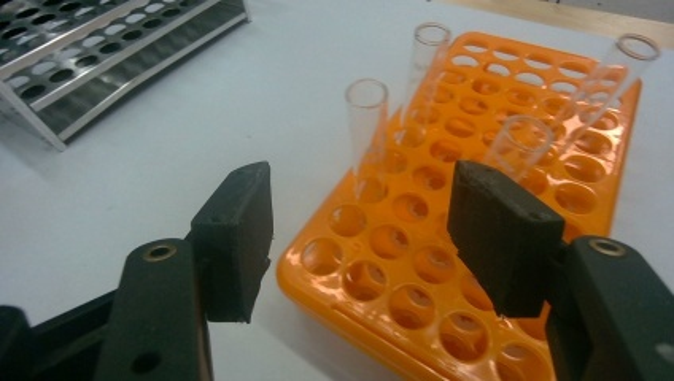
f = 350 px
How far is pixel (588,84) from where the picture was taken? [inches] Looks like 6 in.
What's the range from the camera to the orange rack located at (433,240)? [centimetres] 16 cm.
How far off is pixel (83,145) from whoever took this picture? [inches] Roughly 11 in from the viewpoint.
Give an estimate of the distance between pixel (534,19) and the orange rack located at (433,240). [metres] Best guess: 0.37 m.
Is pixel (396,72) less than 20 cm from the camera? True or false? false
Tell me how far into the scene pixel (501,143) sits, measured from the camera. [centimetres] The depth is 10 cm.
